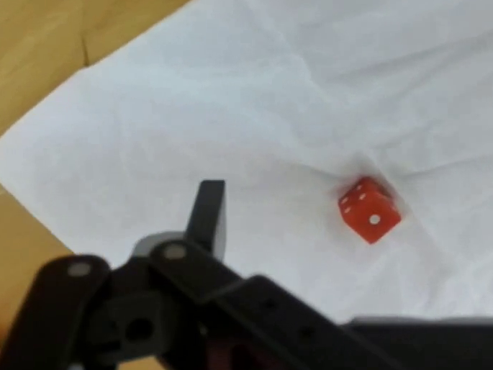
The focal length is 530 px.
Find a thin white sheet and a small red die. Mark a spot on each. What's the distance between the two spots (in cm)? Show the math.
Thin white sheet: pixel (486, 49), depth ≈ 17.5 cm
Small red die: pixel (369, 212), depth ≈ 18.4 cm
Offset in the image plane ≈ 6.7 cm
Depth offset = 18.4 − 17.5 = 0.9 cm
Straight-line distance = √(offset in the image plane² + depth offset²) = √(6.7² + 0.9²) = 6.8 cm
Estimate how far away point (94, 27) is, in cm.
17.3
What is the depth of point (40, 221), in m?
0.193
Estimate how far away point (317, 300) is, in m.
0.208
